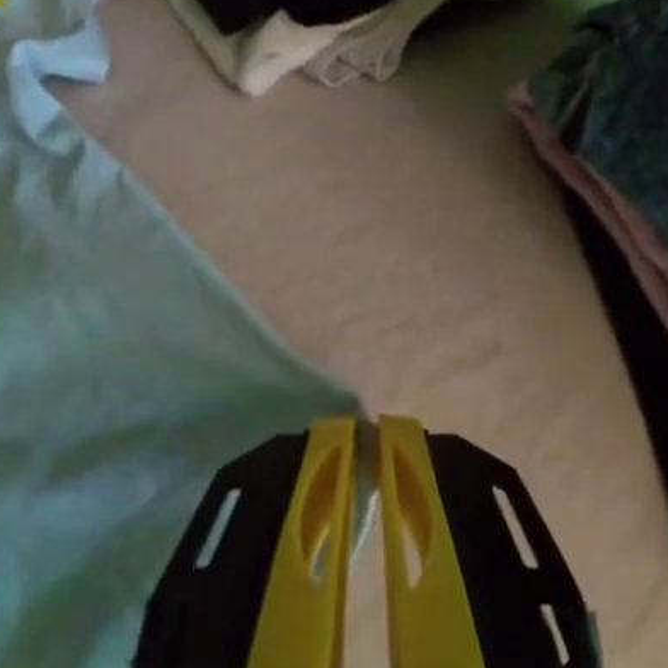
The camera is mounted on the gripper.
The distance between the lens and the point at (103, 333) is 7 inches.
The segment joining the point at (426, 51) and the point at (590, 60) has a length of 5 inches.
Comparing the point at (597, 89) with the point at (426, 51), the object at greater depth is the point at (426, 51).
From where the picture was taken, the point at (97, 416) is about 7 inches away.
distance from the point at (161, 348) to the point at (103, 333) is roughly 1 inch
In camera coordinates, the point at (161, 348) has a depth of 7 inches.
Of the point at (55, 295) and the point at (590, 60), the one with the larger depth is the point at (55, 295).
